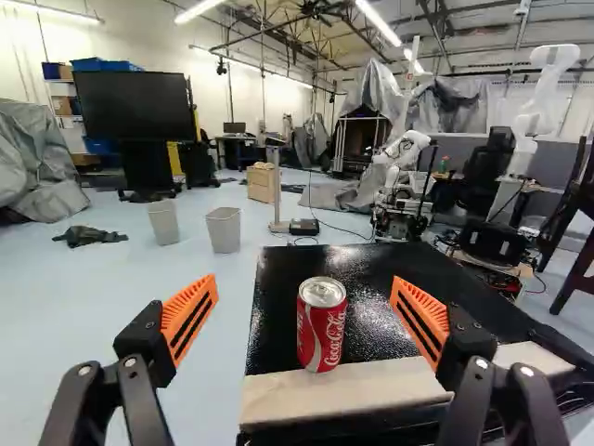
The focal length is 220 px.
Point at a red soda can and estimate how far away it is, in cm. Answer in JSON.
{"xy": [322, 329], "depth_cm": 24.6}
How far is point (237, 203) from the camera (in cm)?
374.5
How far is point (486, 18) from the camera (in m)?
5.113
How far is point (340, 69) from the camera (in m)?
7.538
